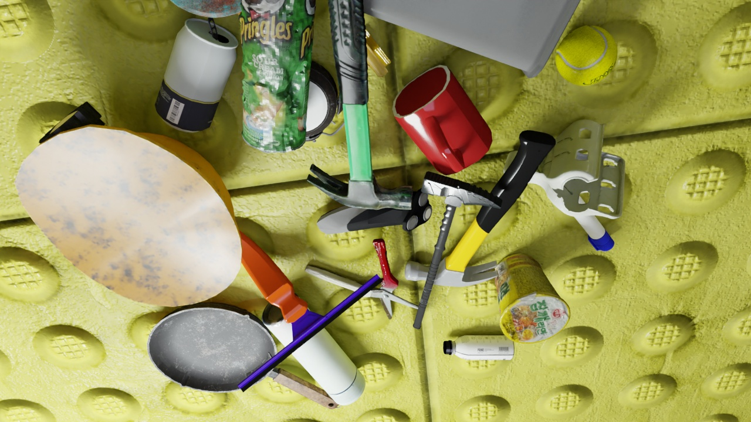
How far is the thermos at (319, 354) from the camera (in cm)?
87.4
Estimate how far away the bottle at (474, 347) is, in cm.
90.9
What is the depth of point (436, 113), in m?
0.585
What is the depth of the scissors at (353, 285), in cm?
81.4
